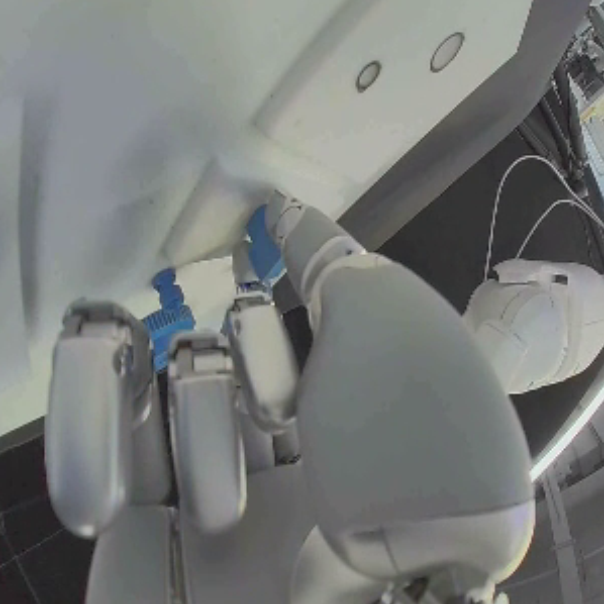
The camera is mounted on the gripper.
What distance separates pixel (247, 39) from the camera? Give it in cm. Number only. 6.2
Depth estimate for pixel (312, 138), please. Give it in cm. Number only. 11.1
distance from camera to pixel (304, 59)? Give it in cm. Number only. 7.8
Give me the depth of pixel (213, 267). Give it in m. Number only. 0.171
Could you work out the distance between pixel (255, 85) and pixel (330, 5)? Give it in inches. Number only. 1.2
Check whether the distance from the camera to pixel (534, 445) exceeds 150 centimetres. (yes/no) no
